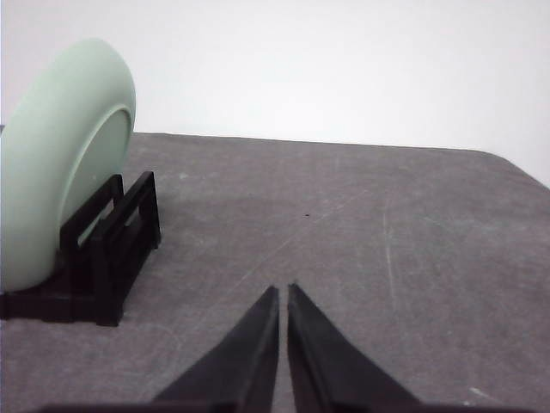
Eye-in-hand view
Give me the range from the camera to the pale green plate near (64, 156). 9.2 in
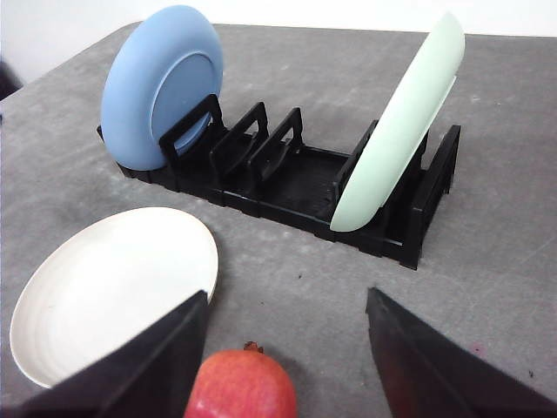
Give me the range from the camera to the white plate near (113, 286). 16.1 in
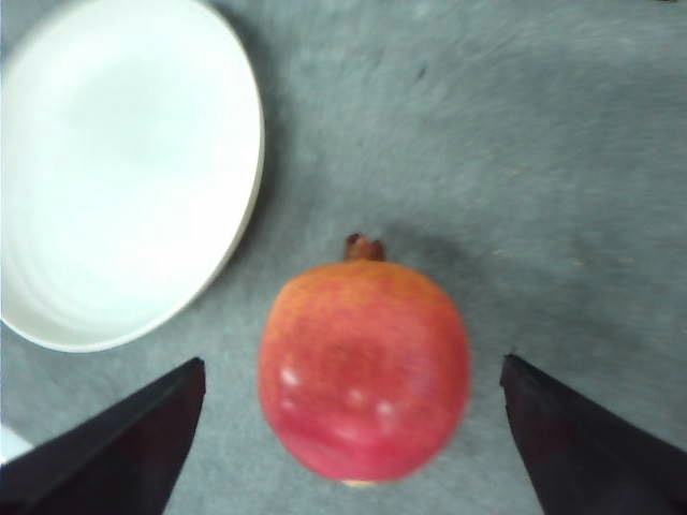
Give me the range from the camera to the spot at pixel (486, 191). 8.3 in
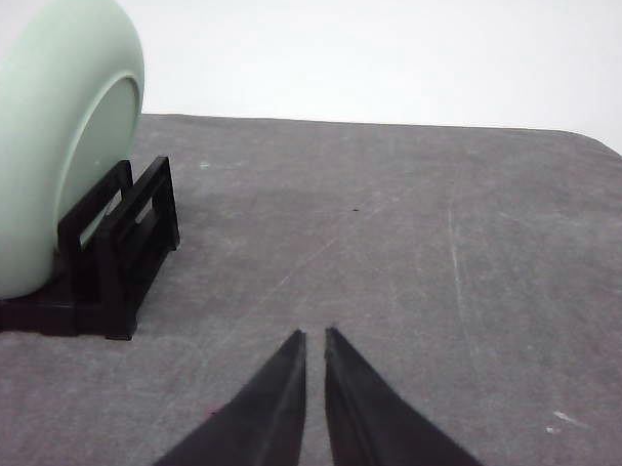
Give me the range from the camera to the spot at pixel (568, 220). 18.2 in
